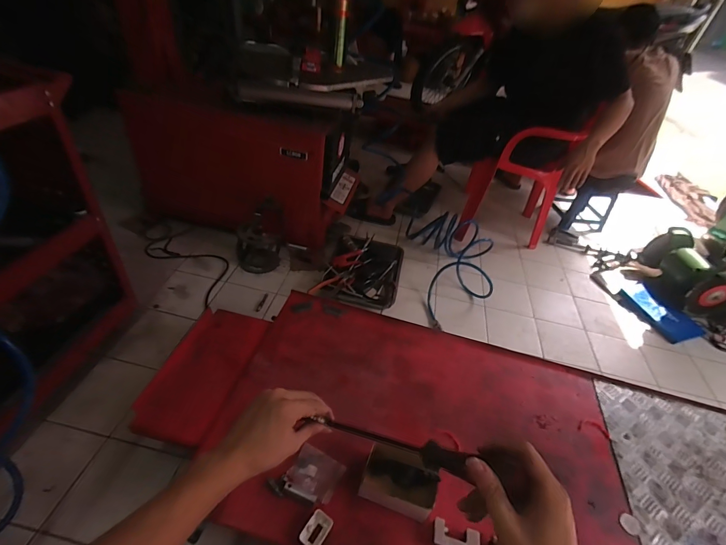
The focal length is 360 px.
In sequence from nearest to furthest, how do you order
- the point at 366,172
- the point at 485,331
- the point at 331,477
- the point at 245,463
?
the point at 245,463 < the point at 331,477 < the point at 485,331 < the point at 366,172

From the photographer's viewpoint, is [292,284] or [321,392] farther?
[292,284]

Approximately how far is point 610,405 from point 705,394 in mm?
607

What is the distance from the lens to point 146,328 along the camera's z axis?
1.180 meters

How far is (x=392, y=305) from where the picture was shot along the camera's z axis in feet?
4.260

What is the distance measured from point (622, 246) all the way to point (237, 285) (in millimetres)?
1883

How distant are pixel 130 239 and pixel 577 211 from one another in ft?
7.065

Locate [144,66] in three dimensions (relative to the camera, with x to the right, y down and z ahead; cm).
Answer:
(-74.9, -70.8, 122.1)

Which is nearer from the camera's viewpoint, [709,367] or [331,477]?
[331,477]

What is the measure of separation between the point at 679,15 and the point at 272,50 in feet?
7.117

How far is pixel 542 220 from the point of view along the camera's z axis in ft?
5.488

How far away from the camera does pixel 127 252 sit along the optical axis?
51.74 inches

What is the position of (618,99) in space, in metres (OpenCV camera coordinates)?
(0.897, -0.606, 1.248)

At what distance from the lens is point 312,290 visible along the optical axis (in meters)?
1.294

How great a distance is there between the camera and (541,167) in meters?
1.566

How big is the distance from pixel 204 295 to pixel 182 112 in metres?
0.775

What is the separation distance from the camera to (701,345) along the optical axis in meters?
1.394

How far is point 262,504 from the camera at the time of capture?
653 millimetres

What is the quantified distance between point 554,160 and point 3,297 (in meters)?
1.836

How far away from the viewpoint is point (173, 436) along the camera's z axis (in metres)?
0.747

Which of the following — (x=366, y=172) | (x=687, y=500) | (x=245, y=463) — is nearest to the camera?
(x=245, y=463)

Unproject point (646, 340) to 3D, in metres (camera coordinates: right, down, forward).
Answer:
(1.092, 0.260, 1.370)

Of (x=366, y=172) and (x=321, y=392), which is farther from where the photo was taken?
(x=366, y=172)
